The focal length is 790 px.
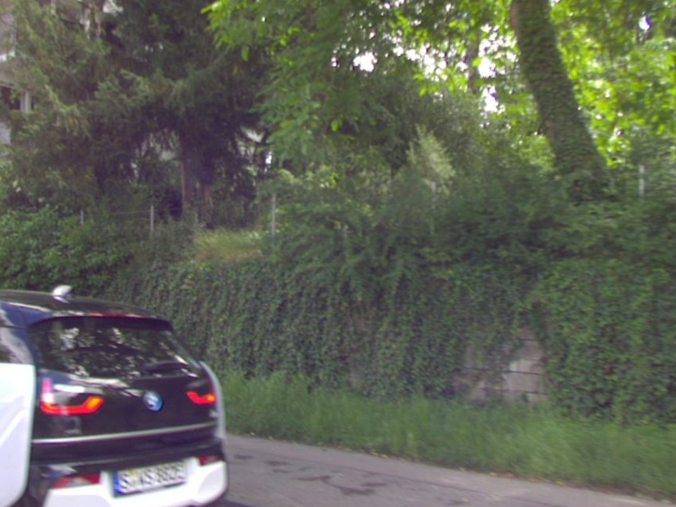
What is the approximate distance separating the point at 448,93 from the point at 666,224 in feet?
38.9

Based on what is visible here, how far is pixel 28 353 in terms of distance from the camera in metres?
10.8

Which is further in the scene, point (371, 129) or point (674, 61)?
point (371, 129)

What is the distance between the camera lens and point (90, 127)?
36.4 ft

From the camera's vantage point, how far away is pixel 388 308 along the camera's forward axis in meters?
9.95

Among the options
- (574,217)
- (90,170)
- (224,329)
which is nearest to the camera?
(574,217)

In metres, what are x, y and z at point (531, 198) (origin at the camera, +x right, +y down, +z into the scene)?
(2.16, -0.60, 9.33)

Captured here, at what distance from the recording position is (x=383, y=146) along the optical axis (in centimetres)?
1174

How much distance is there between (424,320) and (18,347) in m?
5.67

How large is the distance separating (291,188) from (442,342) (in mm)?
3179

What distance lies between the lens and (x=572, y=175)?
30.5 feet

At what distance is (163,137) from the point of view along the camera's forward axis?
12609 mm

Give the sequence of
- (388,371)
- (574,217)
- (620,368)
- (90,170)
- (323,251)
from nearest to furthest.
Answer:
(620,368)
(574,217)
(388,371)
(323,251)
(90,170)

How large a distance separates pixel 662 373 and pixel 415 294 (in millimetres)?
2791

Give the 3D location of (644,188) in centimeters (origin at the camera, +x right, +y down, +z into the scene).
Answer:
(324, -68, 898)

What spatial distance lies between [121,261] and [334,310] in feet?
13.9

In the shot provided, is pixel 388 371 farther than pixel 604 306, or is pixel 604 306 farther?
pixel 388 371

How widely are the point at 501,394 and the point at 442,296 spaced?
1.28 meters

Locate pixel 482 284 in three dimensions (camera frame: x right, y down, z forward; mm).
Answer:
(1633, 349, 9335)

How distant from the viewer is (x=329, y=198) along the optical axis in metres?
9.25

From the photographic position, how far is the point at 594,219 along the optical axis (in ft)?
28.8

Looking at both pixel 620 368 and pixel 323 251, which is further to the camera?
pixel 323 251

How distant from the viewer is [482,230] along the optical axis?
9.37m
